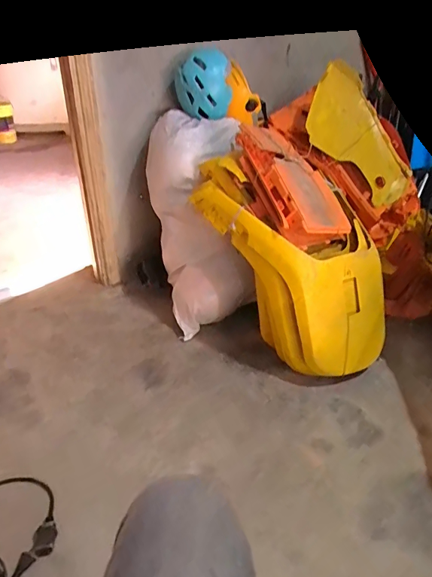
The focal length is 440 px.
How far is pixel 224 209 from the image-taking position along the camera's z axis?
142.2cm

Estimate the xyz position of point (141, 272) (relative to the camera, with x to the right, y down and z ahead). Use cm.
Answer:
(-30.5, -6.7, 180.9)

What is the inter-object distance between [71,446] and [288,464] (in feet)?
1.817

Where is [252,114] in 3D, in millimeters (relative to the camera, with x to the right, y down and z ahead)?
(140, -667, 1692)

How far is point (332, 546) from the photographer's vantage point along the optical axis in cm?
91.7

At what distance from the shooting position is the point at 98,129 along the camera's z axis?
197.7 cm

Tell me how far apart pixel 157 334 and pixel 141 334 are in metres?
0.067

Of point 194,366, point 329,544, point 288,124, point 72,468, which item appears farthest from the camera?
point 288,124

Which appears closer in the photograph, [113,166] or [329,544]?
[329,544]

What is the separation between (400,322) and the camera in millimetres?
1579

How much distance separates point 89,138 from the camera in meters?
2.128

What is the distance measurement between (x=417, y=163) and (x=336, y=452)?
1.446 m

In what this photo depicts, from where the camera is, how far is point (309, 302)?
1213 millimetres

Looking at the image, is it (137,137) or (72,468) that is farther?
(137,137)

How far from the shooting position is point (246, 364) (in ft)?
4.511

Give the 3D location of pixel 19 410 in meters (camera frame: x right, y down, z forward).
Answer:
(-0.570, 0.352, 1.275)

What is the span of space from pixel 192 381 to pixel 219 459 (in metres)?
0.285

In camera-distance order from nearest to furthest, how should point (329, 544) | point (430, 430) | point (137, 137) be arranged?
1. point (329, 544)
2. point (430, 430)
3. point (137, 137)

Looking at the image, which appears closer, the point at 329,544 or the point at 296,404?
the point at 329,544

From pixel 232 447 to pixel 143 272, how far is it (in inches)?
33.82

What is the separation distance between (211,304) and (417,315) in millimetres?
749

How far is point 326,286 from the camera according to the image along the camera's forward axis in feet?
4.076

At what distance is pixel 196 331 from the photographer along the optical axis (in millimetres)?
1579
